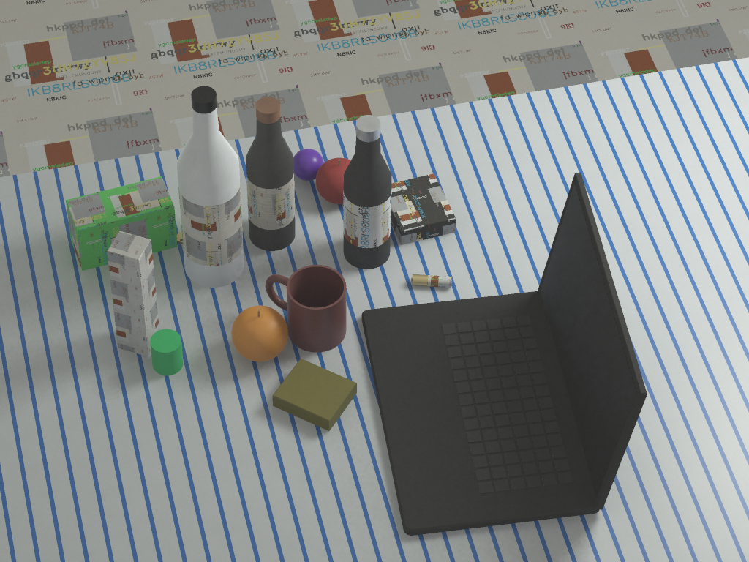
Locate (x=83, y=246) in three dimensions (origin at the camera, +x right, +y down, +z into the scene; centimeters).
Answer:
(-36.7, -4.4, 287.1)

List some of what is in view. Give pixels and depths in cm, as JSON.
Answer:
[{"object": "bottle", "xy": [210, 198], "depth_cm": 276.6}]

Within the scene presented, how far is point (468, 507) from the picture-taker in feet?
8.689

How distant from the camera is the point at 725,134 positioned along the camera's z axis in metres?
3.082

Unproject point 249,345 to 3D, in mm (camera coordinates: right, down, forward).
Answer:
(-152, 79, 2765)

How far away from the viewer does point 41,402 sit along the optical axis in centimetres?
276.0

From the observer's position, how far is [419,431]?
2722 millimetres

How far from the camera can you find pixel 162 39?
419.2 centimetres

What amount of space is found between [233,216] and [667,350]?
56.3 cm

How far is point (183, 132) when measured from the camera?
4030 millimetres

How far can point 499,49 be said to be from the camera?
418.4 cm

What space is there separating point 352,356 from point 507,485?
277 mm

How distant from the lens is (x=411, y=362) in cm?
279.3

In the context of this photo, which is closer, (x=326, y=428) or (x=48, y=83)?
(x=326, y=428)

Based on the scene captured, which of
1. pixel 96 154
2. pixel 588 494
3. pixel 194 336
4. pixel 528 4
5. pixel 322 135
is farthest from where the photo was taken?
pixel 528 4

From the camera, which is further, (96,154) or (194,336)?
(96,154)

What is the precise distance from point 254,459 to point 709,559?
1.794 feet

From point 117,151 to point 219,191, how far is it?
4.167 ft
